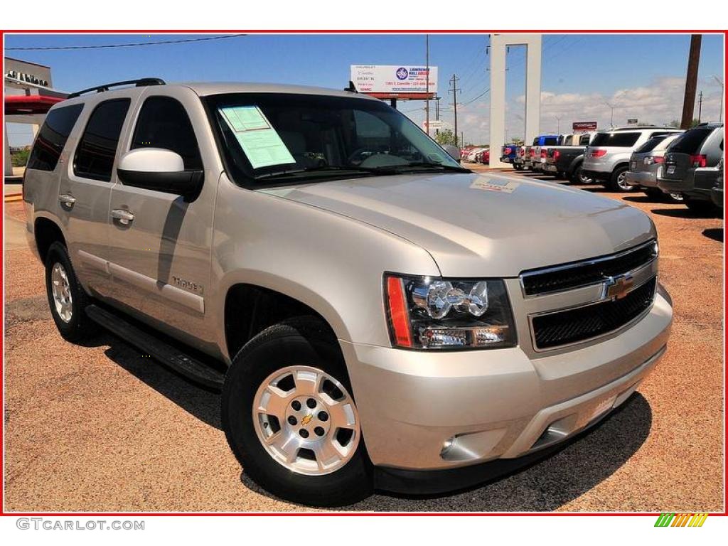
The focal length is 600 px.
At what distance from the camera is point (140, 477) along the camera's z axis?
9.56 feet

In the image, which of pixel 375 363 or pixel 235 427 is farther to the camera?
pixel 235 427

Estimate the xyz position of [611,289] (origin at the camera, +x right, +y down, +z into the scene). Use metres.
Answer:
(1.01, 0.07, 2.46)

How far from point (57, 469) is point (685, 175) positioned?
10.5m

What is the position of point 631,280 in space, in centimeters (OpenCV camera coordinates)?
(115, 3, 259)

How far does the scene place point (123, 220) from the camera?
3584 mm

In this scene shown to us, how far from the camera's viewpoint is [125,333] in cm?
382

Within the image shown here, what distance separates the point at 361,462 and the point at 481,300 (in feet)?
2.75

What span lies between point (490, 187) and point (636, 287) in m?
0.87

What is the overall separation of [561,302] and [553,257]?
0.57 feet

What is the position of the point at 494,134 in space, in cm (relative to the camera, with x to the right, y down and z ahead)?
(1042, -1110, 4803)

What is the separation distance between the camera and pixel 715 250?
8.04 m

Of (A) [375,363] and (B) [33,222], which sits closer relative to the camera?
(A) [375,363]

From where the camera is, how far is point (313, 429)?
2537mm

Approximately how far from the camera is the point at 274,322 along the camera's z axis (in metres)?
2.88

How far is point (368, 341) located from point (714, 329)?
3918 millimetres

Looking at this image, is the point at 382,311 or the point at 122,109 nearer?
the point at 382,311

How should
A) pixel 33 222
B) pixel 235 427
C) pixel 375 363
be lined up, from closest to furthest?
pixel 375 363 → pixel 235 427 → pixel 33 222

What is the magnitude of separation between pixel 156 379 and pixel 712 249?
7.35m

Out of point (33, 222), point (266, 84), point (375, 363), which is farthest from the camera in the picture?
point (33, 222)

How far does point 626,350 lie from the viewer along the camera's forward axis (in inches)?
98.1

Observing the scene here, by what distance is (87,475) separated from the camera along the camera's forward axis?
2.94 metres

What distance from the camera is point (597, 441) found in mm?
3172
